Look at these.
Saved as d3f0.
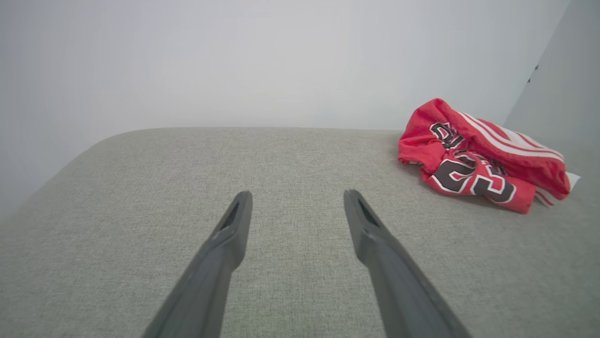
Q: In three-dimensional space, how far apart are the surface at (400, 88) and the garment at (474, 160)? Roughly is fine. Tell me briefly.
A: My estimate is 37 cm.
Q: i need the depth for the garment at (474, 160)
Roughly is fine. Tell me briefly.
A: That's 26 cm.
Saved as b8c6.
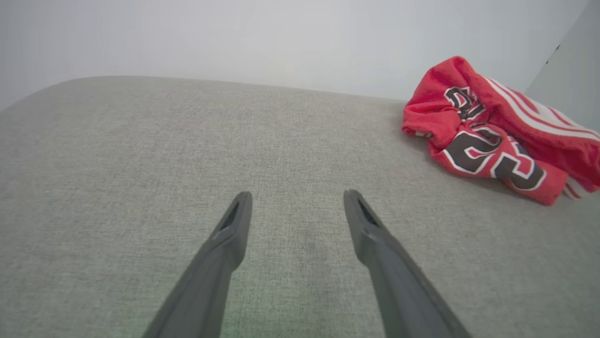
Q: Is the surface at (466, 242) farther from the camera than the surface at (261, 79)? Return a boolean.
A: false
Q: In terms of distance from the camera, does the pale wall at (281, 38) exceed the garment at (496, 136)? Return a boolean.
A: true
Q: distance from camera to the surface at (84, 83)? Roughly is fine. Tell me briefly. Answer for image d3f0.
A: Its depth is about 52 cm.
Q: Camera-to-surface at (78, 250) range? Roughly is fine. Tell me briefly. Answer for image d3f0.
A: I'd estimate 21 cm.
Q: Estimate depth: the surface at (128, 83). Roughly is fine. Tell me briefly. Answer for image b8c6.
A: It's 32 cm away.
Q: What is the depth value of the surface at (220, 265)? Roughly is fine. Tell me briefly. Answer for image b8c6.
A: 7 cm or so.
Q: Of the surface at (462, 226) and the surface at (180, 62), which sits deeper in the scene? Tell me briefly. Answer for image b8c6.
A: I think the surface at (180, 62).
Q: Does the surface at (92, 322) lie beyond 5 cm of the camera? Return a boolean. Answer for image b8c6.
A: true
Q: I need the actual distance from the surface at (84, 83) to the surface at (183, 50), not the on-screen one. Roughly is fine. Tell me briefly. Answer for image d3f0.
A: It's about 26 cm.
